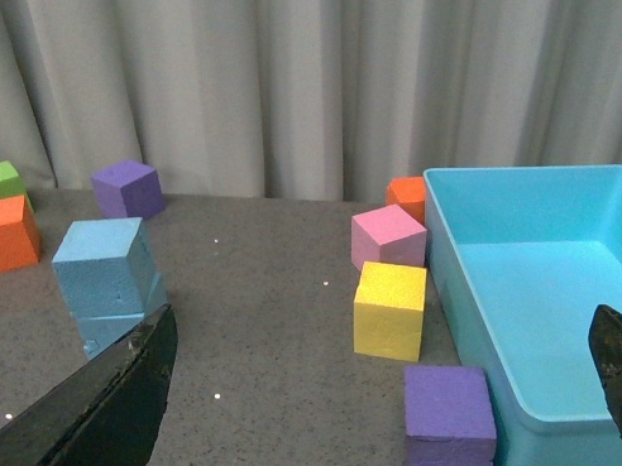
If this photo were mirrored side-to-side, on which side of centre would the blue block at <105, 269> be: right or left? Answer: right
Seen from the camera, does reaching the yellow cube at <388, 303> from its left put the hand between the blue block at <105, 269> and the yellow cube at <388, 303>? Answer: yes
For a person standing where the camera is and facing the same way, which hand, right or left, is farther from the purple cube at <127, 190>? Answer: right
